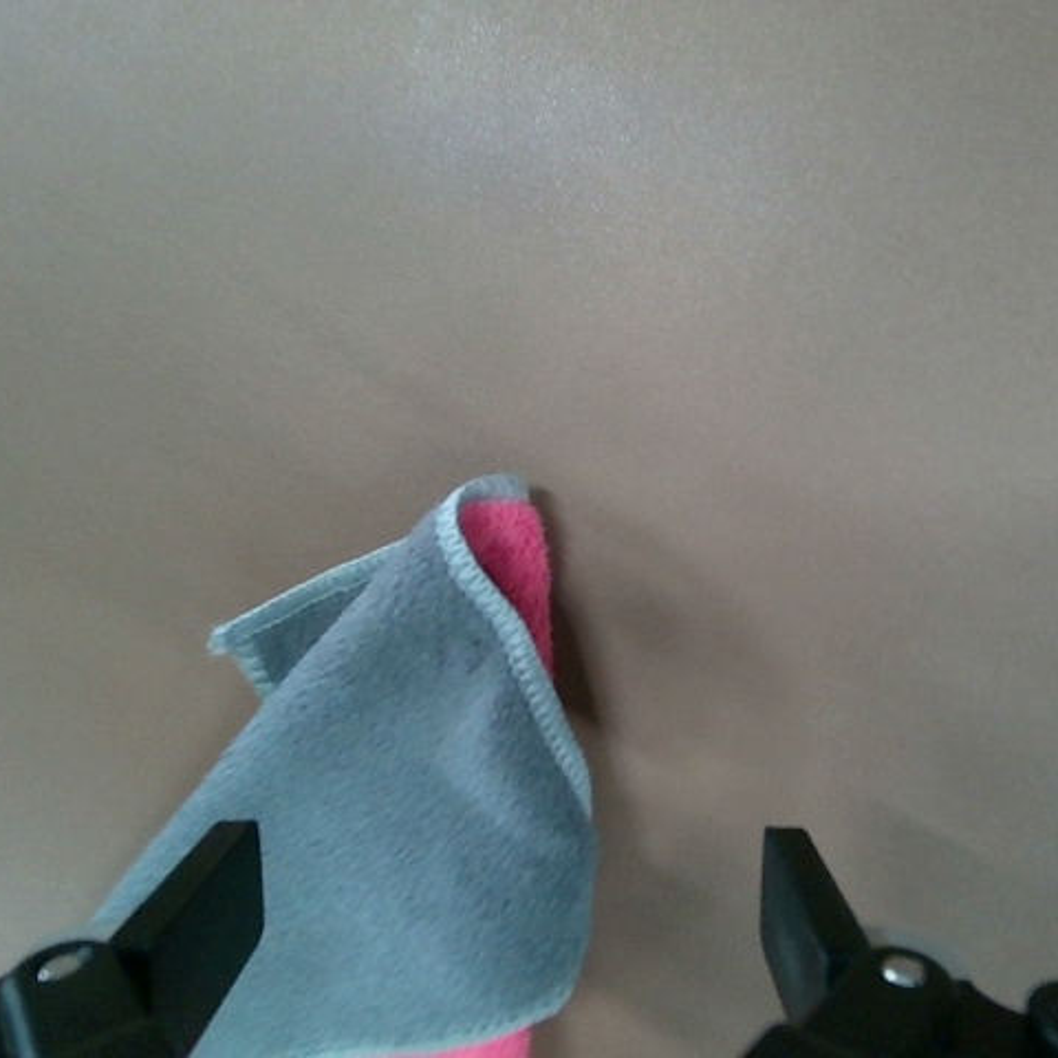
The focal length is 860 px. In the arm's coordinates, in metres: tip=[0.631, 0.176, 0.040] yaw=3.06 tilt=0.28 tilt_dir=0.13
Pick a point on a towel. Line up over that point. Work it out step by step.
Towel: pixel (406, 770)
Going straight down, the gripper lands at: (550, 795)
Error right in the picture ≈ -0.034 m
Error up in the picture ≈ 0.001 m
Picture right, in the arm's axes = (cos(yaw), sin(yaw)) = (cos(3.06), sin(3.06)) = (-0.997, 0.082)
Picture up, in the arm's axes = (-sin(yaw), cos(yaw)) = (-0.082, -0.997)
Move = error right × picture right + error up × picture up = -0.034 × (-0.997, 0.082) + 0.001 × (-0.082, -0.997) = (0.034, -0.004) m
Goal = tip + move = (0.631, 0.176) + (0.034, -0.004) = (0.665, 0.172) m
Length of the move = √(0.034² + (-0.004)²) = 0.034 m
Lined up before moving (within 0.02 m)? 0.034 ≥ 0.02, so no
